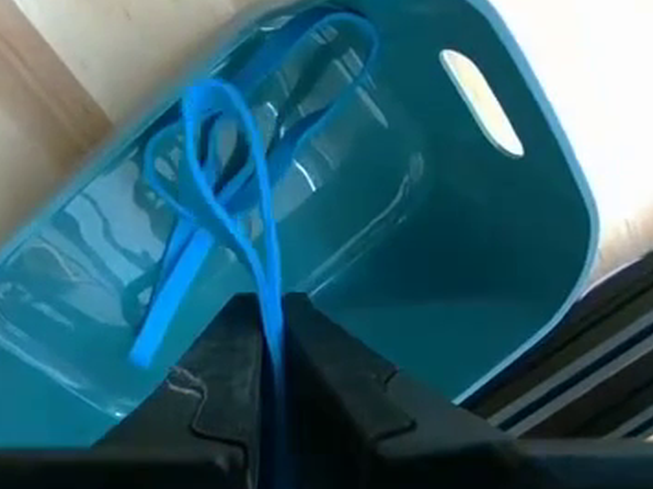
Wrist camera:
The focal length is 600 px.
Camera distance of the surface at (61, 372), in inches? 6.8 inches
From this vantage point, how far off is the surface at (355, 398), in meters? 0.071 meters
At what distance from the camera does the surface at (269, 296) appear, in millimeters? 101 millimeters
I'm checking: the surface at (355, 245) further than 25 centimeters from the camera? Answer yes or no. no
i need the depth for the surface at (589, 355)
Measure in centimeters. 24.0 centimeters
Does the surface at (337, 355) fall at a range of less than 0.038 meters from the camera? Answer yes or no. no
